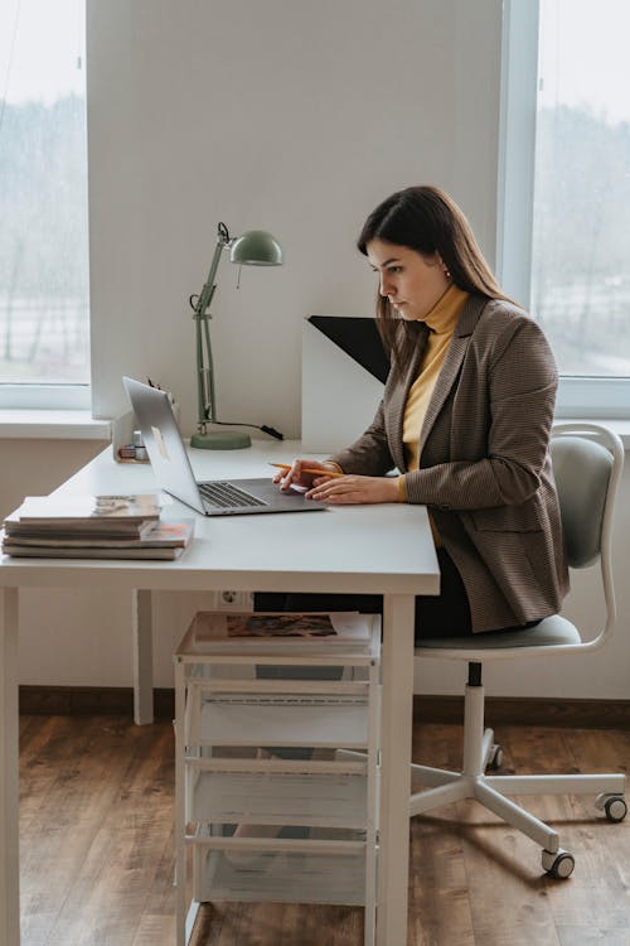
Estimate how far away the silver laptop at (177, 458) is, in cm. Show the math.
Edge pixels: (123, 379), (308, 512)
Real size ≈ 43.0 cm
Size in pixels = √((308 − 123)² + (512 − 379)²) = 228 px
Focal length ≈ 1150 px
Depth = focal length × real size ÷ size in pixels = 1150 × 43.0 ÷ 228 = 216.9 cm
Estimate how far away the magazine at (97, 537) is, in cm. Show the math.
Edge pixels: (2, 539), (191, 539)
Real size ≈ 29.2 cm
Size in pixels = 191 − 2 = 189 px
Depth = focal length × real size ÷ size in pixels = 1150 × 29.2 ÷ 189 = 177.7 cm
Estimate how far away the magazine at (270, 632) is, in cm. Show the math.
Edge pixels: (190, 632), (372, 634)
Real size ≈ 31.6 cm
Size in pixels = √((372 − 190)² + (634 − 632)²) = 182 px
Depth = focal length × real size ÷ size in pixels = 1150 × 31.6 ÷ 182 = 199.7 cm
